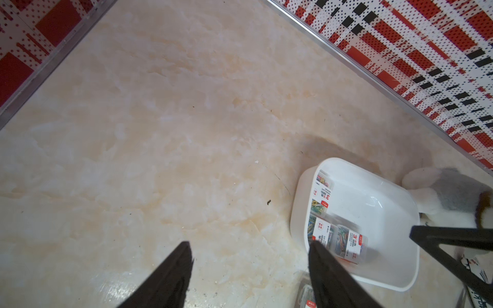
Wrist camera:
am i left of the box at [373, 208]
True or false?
true

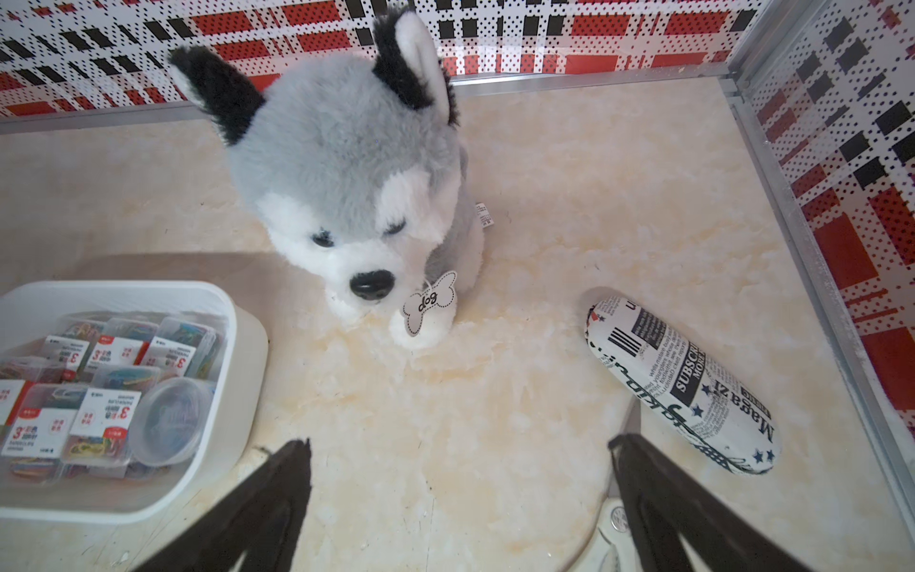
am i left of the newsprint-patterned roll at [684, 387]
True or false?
true

